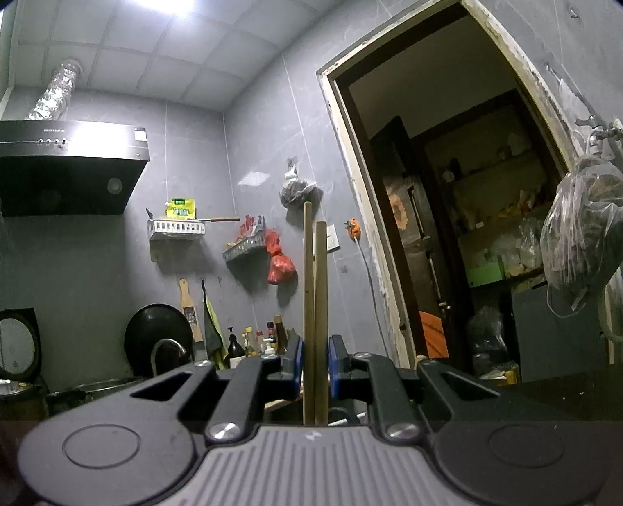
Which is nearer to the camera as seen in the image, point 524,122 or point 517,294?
point 517,294

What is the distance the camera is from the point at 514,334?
4.873ft

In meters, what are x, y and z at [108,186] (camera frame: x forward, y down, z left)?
(0.945, -0.263, 0.765)

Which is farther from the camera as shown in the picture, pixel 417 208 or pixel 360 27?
pixel 417 208

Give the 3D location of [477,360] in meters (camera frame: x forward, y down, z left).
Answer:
(1.527, 0.621, -0.984)

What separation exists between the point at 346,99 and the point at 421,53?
64.2cm

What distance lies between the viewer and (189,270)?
4.397 feet

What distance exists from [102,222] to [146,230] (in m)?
0.220

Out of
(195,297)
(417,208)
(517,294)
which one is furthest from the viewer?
(417,208)

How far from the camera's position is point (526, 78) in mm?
650

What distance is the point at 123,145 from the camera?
2.813 feet

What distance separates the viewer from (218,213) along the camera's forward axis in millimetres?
1541

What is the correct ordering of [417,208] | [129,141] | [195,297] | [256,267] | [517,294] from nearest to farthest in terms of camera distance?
[129,141] < [517,294] < [195,297] < [256,267] < [417,208]

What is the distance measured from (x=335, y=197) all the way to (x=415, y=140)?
134.6 cm

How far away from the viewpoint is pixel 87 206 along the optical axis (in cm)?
99.9

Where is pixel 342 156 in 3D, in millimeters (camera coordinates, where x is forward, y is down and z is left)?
(1151, -381, -119)

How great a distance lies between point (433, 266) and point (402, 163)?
673mm

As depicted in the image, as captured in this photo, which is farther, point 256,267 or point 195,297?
point 256,267

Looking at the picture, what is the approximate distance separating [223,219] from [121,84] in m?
1.007

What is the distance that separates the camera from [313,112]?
124.9cm

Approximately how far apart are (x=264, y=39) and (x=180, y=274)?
1.267 metres

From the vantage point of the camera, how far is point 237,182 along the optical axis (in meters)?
1.620

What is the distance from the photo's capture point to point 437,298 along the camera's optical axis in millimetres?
1652
